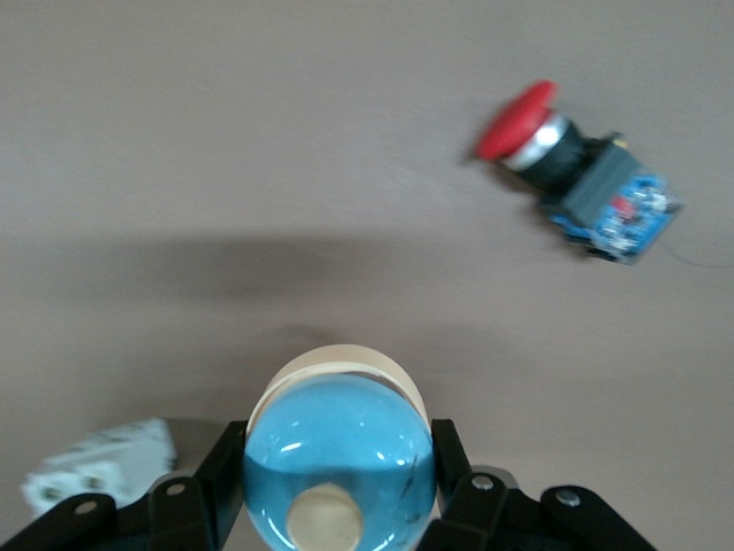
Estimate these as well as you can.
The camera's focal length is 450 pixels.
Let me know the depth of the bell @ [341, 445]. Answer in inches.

4.5 inches

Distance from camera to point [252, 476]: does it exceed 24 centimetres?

no

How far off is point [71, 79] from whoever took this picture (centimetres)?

18.9 centimetres

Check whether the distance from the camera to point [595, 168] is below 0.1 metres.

no

